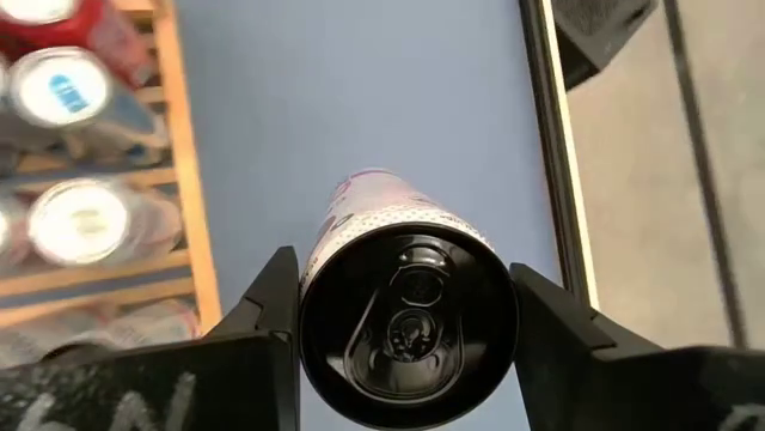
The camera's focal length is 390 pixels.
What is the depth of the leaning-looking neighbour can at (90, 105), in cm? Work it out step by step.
Actual size ≈ 5.2 cm
Endpoints: (78, 139), (104, 67)
Size in pixels = sqrt((104 - 78)^2 + (139 - 67)^2) = 77 px
Distance = focal length * actual size / size in pixels = 390 * 5.2 / 77 = 26.3 cm
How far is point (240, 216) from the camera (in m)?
0.406
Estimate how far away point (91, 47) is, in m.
0.279
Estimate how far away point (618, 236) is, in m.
1.500
